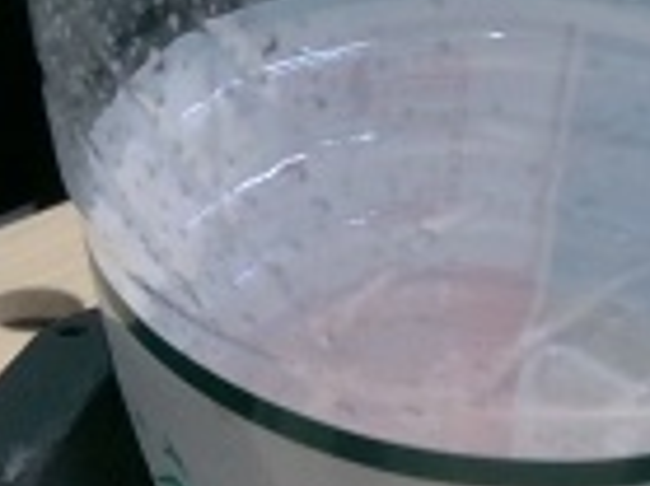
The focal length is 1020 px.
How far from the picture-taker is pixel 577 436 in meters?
0.047

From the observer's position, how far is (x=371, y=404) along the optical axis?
0.048 meters

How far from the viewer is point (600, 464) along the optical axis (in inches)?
1.85

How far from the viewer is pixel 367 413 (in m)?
0.048
